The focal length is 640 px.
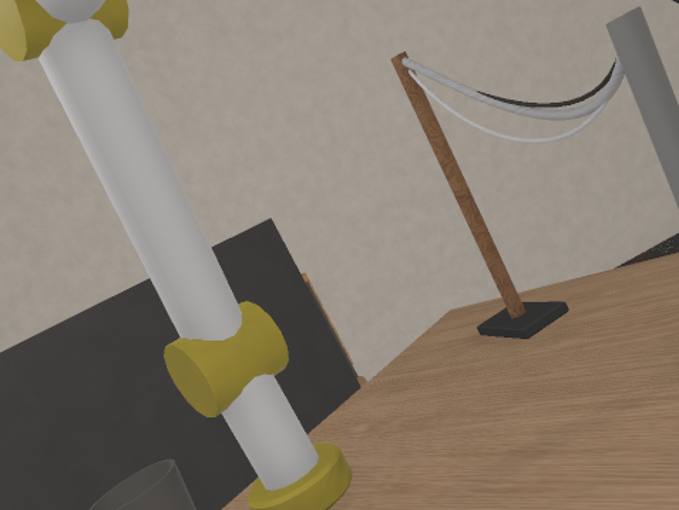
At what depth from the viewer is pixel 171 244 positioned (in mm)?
571

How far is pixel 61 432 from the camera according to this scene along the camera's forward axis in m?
0.958

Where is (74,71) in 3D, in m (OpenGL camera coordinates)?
(-0.208, 0.143, -0.539)

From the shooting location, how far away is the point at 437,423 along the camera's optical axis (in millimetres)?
659

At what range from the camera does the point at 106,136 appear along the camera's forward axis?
1.804 ft

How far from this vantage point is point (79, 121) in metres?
0.552

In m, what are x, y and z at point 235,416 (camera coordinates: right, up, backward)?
(-0.097, -0.153, -0.605)

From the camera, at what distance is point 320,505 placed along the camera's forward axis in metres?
0.592

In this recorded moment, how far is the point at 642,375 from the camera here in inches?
21.28

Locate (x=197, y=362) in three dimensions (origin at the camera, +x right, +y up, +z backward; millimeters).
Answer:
(-125, -96, -572)

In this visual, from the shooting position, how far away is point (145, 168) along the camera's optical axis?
1.840ft

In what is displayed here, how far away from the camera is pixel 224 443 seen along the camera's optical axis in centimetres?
111.1
